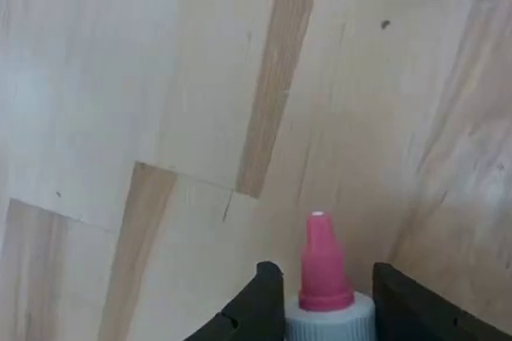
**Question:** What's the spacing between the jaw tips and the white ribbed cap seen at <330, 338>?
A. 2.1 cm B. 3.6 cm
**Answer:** A

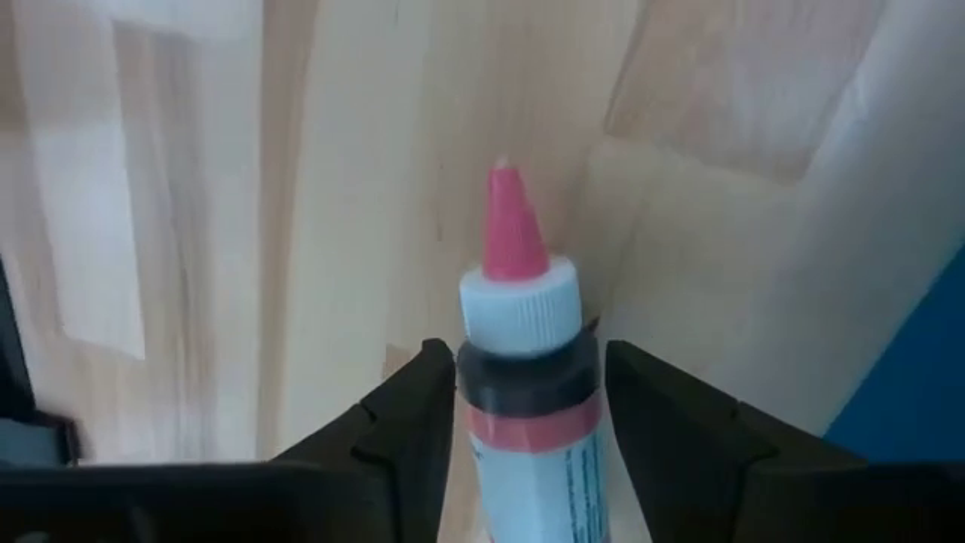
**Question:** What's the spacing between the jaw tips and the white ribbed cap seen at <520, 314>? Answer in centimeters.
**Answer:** 1.5 cm

